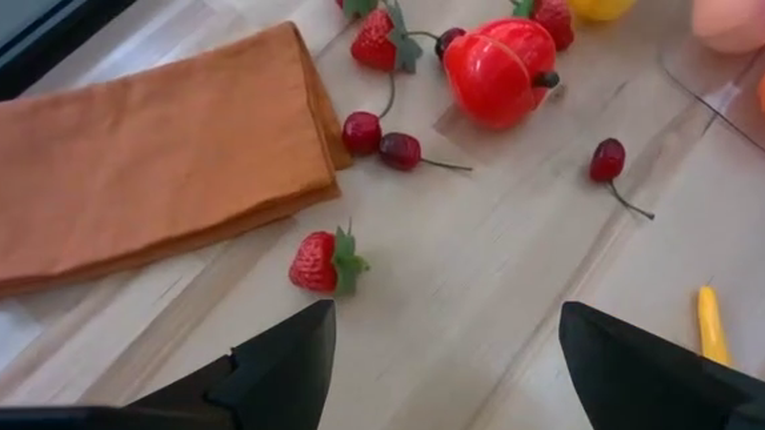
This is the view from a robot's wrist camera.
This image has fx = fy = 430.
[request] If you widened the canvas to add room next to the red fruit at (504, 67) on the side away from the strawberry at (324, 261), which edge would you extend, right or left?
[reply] right
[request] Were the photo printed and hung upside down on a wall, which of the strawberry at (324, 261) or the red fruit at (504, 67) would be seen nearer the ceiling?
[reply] the strawberry
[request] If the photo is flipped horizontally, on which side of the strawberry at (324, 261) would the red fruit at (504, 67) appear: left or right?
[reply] left
